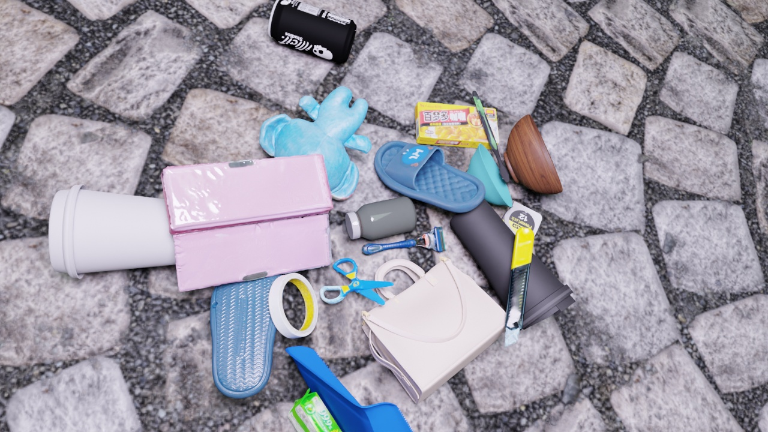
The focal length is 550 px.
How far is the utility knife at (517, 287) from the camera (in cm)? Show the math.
Edge pixels: (525, 227), (510, 345)
Physical size across the view ≈ 17.6 cm
Size in the image = sqrt((525 - 510)^2 + (345 - 227)^2) = 119 px
Distance from the camera = focal length * physical size / size in the image = 550 * 17.6 / 119 = 81.3 cm
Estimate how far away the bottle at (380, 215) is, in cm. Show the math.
Edge pixels: (345, 228), (415, 212)
Physical size across the view ≈ 11.7 cm
Size in the image = sqrt((415 - 345)^2 + (228 - 212)^2) = 72 px
Distance from the camera = focal length * physical size / size in the image = 550 * 11.7 / 72 = 89.4 cm
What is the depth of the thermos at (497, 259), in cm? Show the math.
Edge pixels: (459, 213), (550, 316)
Physical size across the view ≈ 22.2 cm
Size in the image = sqrt((550 - 459)^2 + (316 - 213)^2) = 137 px
Distance from the camera = focal length * physical size / size in the image = 550 * 22.2 / 137 = 89.1 cm
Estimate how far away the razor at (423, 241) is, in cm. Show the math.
Edge pixels: (362, 247), (445, 244)
Physical size across the view ≈ 13.7 cm
Size in the image = sqrt((445 - 362)^2 + (247 - 244)^2) = 83 px
Distance from the camera = focal length * physical size / size in the image = 550 * 13.7 / 83 = 90.8 cm
